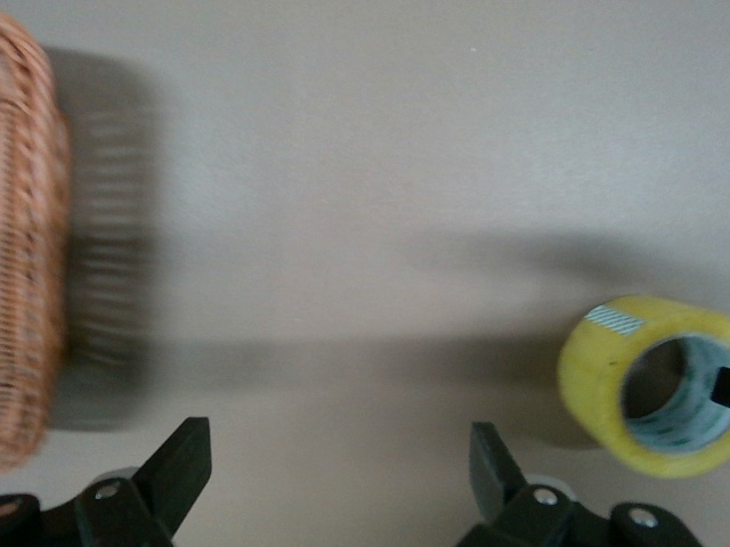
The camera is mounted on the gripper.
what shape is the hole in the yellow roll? round
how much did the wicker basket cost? can't tell from the photo
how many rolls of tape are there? just one
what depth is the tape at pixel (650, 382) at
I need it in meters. It's roughly 0.318 m from the lens.
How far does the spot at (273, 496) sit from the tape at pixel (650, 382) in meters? About 0.286 m apart.
